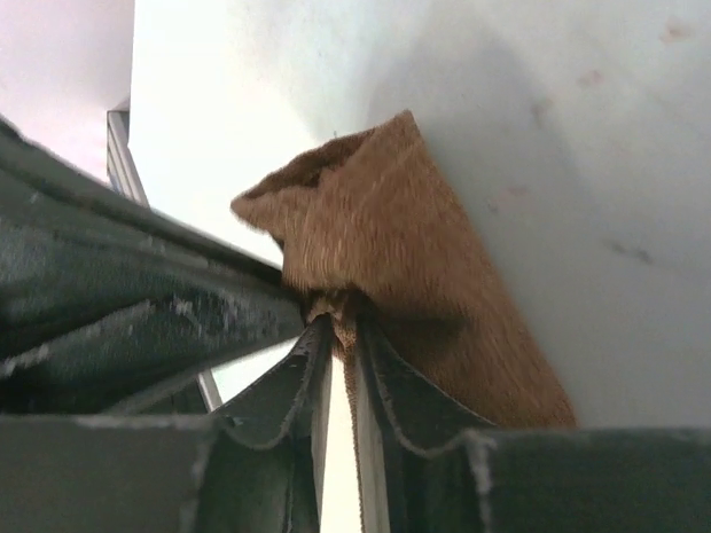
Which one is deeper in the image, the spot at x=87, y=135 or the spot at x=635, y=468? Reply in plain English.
The spot at x=87, y=135 sits farther back.
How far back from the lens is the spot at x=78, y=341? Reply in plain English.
It's 10.8 cm away.
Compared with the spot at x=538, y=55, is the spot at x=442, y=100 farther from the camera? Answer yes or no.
Yes
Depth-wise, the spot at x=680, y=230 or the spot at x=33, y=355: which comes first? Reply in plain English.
The spot at x=680, y=230 is closest.
